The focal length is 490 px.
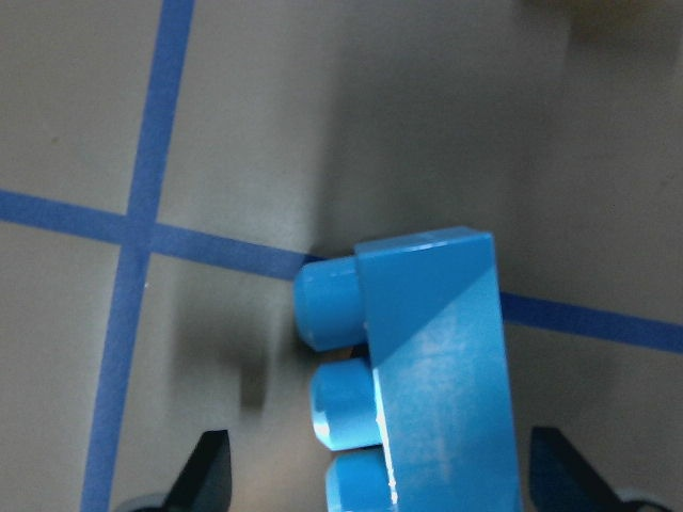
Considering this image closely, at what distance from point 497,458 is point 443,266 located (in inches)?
2.19

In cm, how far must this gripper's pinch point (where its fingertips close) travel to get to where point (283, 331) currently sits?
4.7

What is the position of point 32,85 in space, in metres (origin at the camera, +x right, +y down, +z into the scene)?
(-0.102, -0.055, 0.159)

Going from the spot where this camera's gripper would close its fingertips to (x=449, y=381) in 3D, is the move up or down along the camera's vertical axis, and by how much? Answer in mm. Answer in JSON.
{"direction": "up", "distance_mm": 24}

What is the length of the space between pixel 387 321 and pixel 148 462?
0.343 ft

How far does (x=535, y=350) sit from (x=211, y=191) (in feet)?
0.401

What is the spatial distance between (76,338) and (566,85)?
0.184 meters

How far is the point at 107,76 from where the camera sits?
15.8 cm

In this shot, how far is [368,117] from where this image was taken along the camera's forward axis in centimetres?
16.1

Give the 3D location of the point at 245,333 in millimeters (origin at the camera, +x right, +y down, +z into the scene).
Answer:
(-34, 26, 167)

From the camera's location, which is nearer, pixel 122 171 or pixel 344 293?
pixel 344 293

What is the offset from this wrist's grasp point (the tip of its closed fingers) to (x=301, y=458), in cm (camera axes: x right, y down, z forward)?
(-2.8, 1.3, 1.3)

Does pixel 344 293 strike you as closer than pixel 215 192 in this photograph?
Yes

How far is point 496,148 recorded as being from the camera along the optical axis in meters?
0.163

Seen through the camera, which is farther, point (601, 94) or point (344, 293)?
point (601, 94)

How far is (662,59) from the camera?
16.1 centimetres

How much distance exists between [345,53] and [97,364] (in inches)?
5.23

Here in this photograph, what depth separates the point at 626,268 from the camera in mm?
169

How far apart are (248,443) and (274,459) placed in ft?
0.036

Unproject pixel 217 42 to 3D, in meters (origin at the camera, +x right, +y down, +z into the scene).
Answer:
(-0.041, -0.068, 0.158)

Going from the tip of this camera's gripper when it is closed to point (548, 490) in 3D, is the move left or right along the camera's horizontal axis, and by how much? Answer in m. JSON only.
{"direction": "right", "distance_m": 0.042}

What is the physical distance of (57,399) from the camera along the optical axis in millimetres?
170

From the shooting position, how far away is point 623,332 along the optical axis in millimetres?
171

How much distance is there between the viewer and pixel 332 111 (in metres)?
0.161

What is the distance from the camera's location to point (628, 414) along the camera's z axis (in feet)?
0.580
